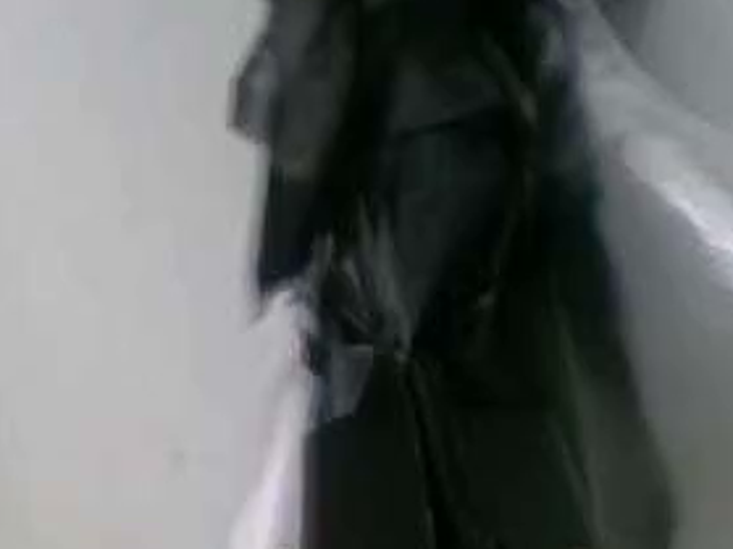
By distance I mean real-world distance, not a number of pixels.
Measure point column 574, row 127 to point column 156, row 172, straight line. 0.125 m
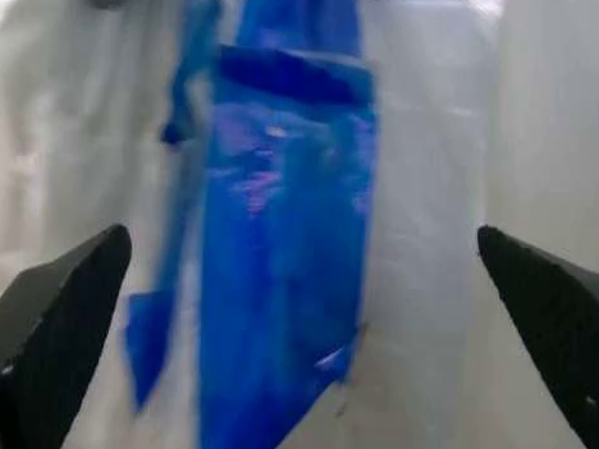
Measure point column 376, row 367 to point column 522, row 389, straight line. 0.103 m
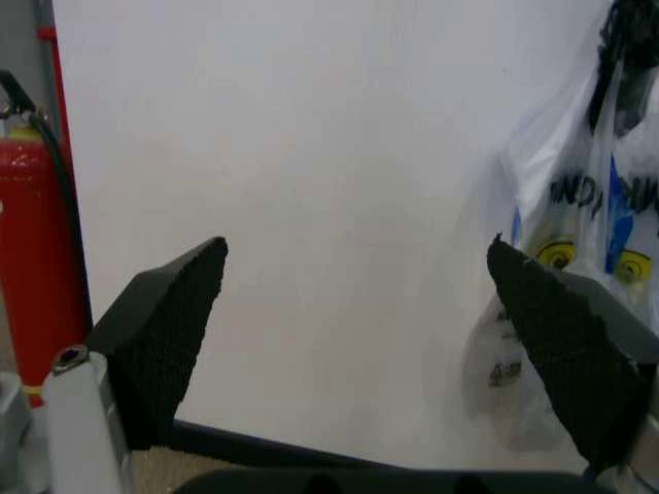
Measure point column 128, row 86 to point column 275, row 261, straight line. 0.302 m
